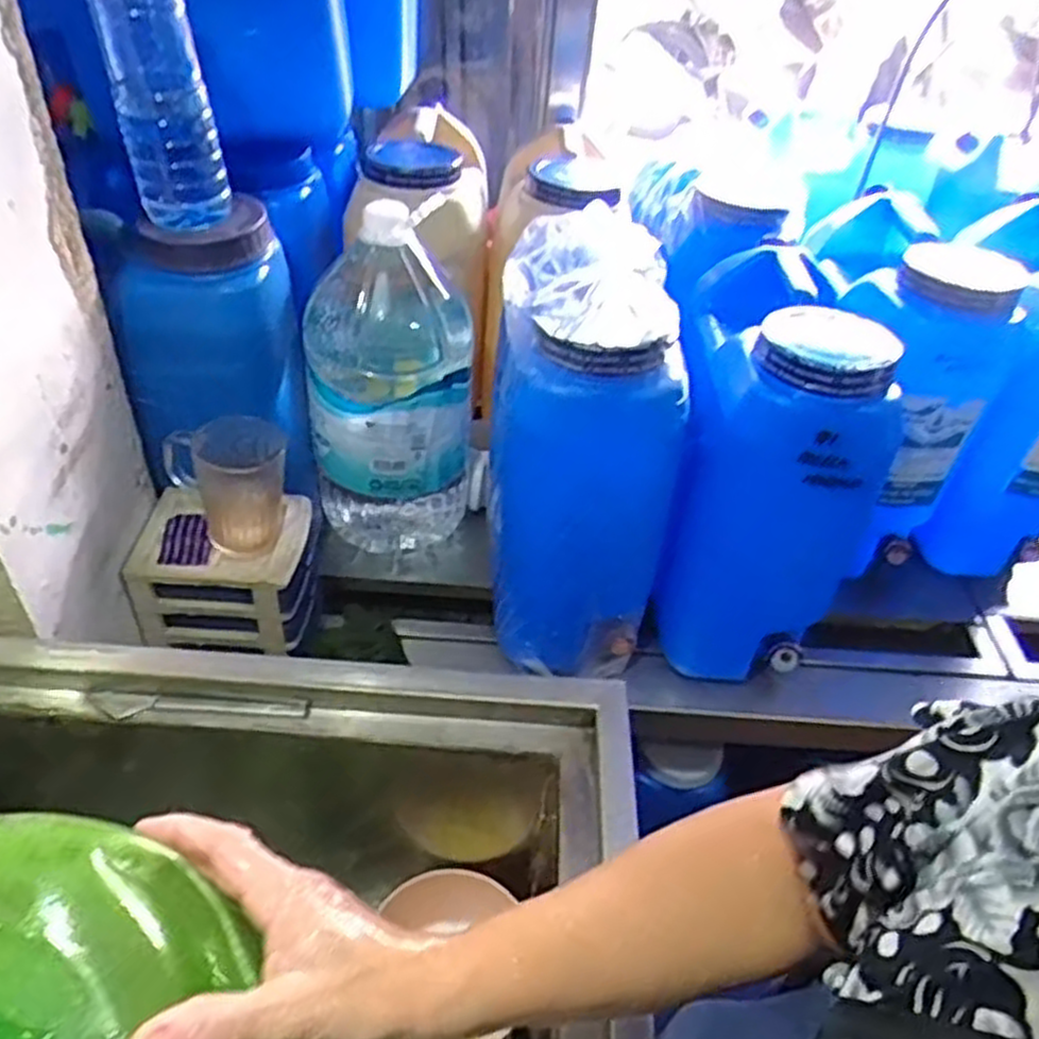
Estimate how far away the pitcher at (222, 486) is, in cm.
83.5
